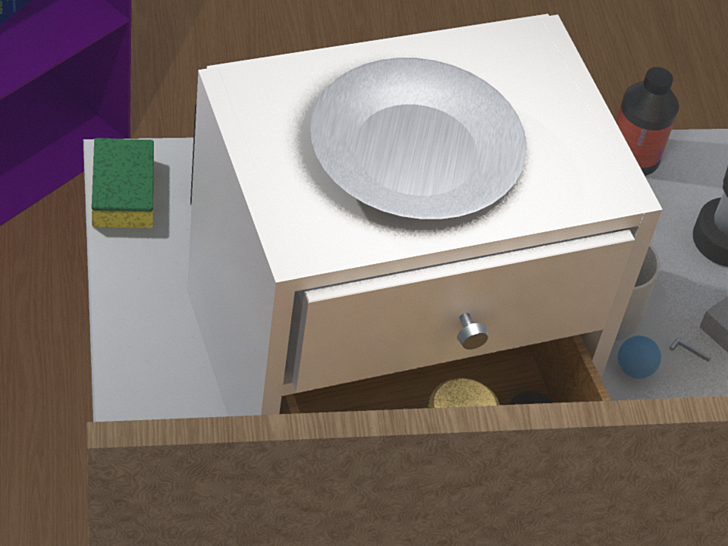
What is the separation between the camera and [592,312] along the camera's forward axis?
5.497 feet

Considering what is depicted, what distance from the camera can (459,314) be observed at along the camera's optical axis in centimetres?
160.8

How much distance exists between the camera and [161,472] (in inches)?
46.99

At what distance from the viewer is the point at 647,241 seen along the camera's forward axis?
1633 millimetres

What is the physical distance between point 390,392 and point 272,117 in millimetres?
345

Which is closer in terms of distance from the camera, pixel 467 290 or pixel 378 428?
pixel 378 428

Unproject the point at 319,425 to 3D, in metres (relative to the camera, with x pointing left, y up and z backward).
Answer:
(0.029, -0.100, -1.191)

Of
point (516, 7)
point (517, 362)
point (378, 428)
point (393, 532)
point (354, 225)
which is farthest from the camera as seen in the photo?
point (516, 7)

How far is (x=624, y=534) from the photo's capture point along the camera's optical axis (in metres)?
1.336

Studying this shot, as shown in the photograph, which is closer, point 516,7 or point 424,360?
point 424,360

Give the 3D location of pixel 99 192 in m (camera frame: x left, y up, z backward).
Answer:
(0.279, 0.084, -1.925)

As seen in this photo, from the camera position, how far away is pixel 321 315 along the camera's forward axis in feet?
5.057

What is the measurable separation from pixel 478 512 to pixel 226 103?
50.7 centimetres

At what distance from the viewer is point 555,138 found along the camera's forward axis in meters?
1.640

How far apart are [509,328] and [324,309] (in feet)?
0.668

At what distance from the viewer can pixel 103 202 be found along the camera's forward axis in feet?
6.289

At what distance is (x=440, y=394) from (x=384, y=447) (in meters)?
0.479
